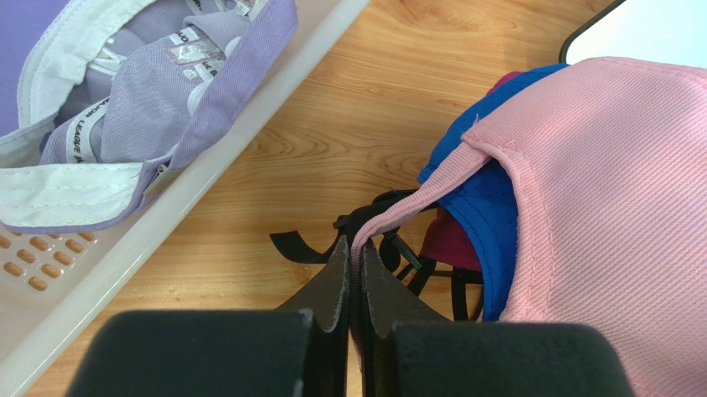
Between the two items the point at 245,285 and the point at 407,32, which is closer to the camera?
the point at 245,285

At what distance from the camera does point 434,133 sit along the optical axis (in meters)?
0.350

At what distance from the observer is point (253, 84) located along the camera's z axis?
0.159 m

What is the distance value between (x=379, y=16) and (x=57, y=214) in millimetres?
309

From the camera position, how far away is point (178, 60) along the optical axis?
17.7cm

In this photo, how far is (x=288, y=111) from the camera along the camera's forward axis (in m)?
0.302

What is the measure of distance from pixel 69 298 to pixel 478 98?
367mm

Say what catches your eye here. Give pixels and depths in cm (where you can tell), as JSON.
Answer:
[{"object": "magenta hat", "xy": [447, 243]}, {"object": "lavender hat", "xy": [142, 107], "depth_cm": 17.6}, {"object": "black wire stand", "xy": [414, 264]}, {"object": "royal blue hat", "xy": [490, 206]}]

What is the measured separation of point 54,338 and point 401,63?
0.326m

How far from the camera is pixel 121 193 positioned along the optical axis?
0.586 feet

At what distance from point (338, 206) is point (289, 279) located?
0.072 metres

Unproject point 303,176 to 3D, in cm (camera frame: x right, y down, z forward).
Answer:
(-4.6, -2.1, 29.7)

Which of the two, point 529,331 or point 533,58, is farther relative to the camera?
point 533,58

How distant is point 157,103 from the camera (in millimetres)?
180

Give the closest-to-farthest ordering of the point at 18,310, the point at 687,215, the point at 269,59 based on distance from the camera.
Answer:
1. the point at 687,215
2. the point at 269,59
3. the point at 18,310

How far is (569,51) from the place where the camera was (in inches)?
13.60

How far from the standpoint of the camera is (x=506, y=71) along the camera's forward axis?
1.305 feet

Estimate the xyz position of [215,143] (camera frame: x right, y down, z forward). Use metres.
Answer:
(-0.068, -0.028, 0.171)
